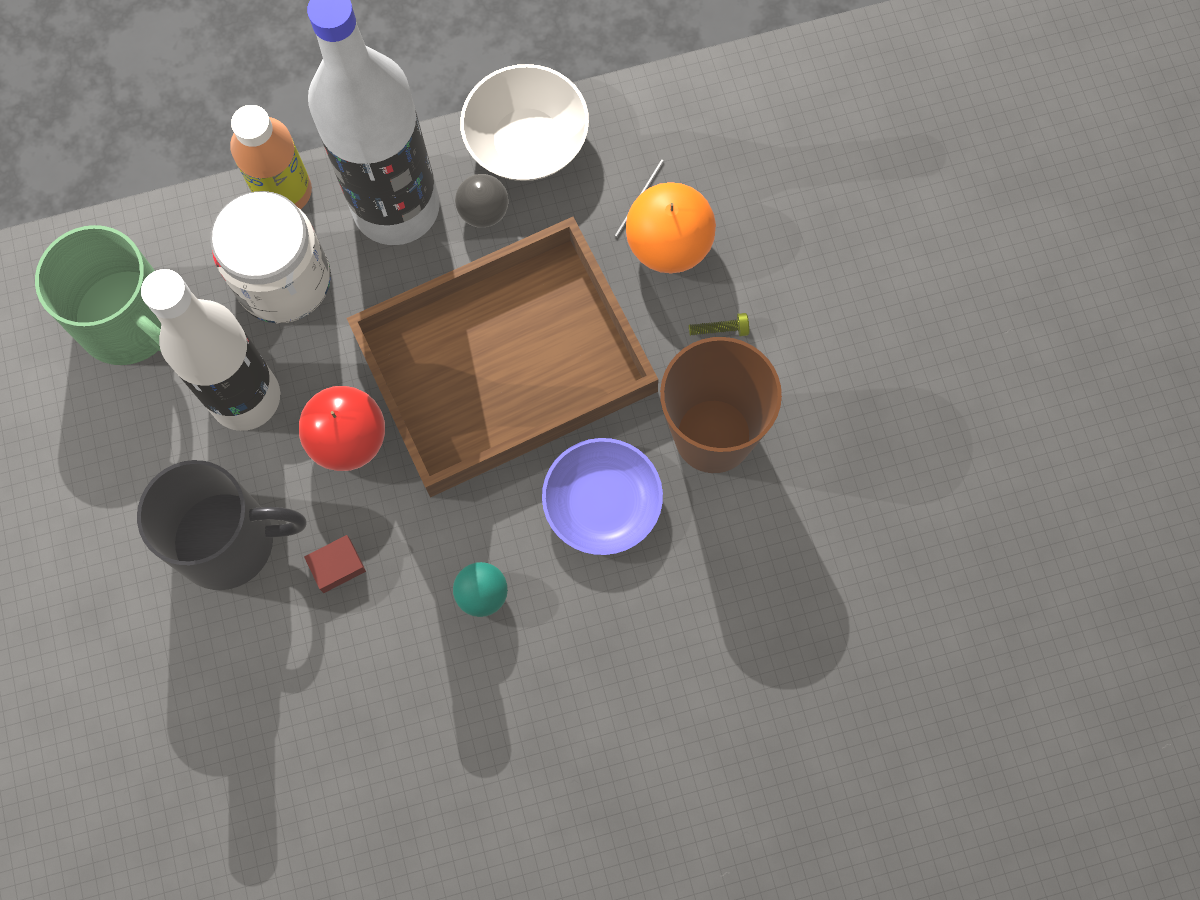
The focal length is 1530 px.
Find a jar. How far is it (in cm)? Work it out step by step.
Location: (270, 257)
Edges: (239, 196), (300, 318)
Apparent size = sqrt((300 - 239)^2 + (318 - 196)^2) = 136 px
Real size: about 11.3 cm
Depth = focal length * real size / apparent size = 1530 * 11.3 / 136 = 127.1 cm
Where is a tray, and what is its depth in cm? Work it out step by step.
Location: (503, 356)
Edges: (388, 408), (617, 301)
Apparent size = sqrt((617 - 388)^2 + (408 - 301)^2) = 253 px
Real size: about 20.6 cm
Depth = focal length * real size / apparent size = 1530 * 20.6 / 253 = 124.6 cm
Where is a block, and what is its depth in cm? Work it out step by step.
Location: (335, 564)
Edges: (313, 574), (356, 553)
Apparent size = sqrt((356 - 313)^2 + (574 - 553)^2) = 48 px
Real size: about 3.8 cm
Depth = focal length * real size / apparent size = 1530 * 3.8 / 48 = 121.1 cm
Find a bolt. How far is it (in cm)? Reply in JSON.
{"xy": [723, 326], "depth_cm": 126.6}
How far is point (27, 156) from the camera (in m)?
2.339
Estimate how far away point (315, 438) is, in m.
1.199
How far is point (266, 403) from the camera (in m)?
1.239
